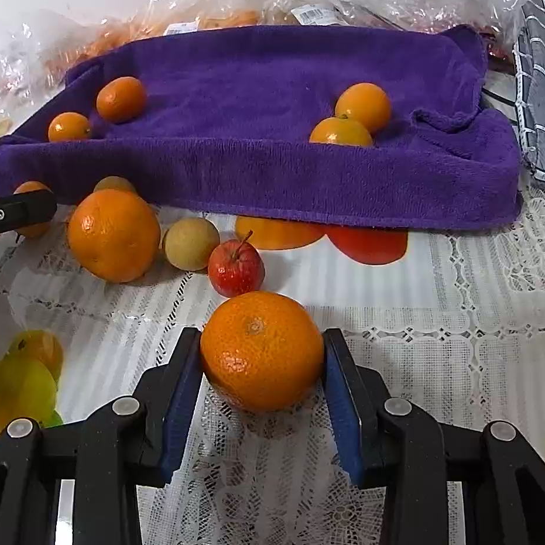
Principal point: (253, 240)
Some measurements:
Please state where the tangerine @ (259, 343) is relative to the camera as three numbers (x, y, z) in cm, using axes x forward, y left, z up.
(10.1, 0.1, -2.8)
